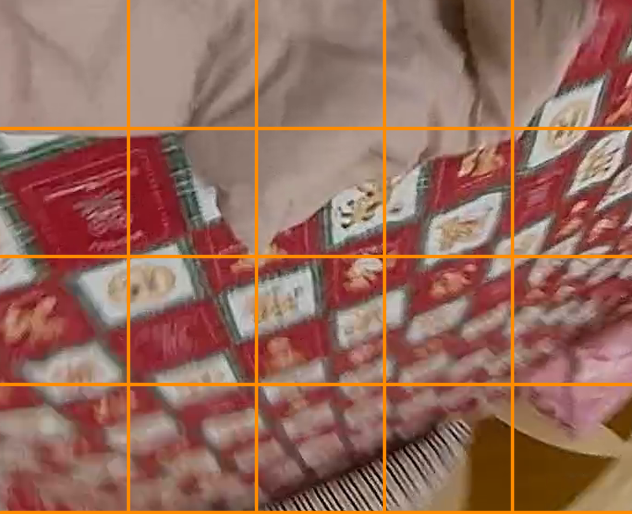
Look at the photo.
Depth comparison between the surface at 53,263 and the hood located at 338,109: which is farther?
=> The surface at 53,263.
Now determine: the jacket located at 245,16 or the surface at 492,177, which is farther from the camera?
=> The surface at 492,177.
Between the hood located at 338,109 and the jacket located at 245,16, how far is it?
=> 5.6 cm.
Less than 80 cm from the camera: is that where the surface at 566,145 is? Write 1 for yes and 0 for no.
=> 1
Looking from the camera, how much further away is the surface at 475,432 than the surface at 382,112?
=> 128.7 cm.
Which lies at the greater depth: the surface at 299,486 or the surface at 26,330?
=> The surface at 299,486.
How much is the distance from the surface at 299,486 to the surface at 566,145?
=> 91.3 cm.
